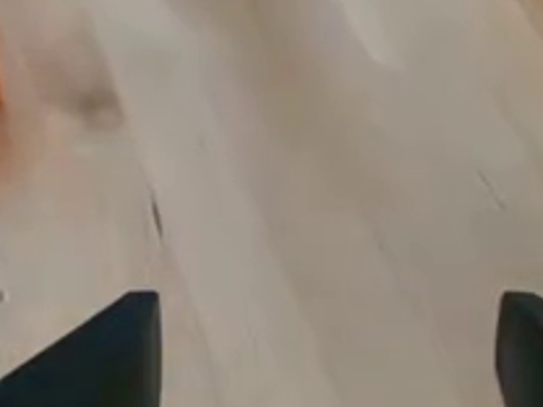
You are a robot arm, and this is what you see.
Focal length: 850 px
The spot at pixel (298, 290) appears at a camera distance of 41.6 cm.
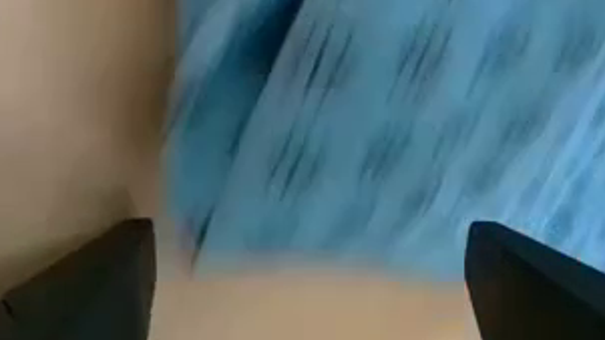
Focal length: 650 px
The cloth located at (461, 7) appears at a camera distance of 10.7 cm.
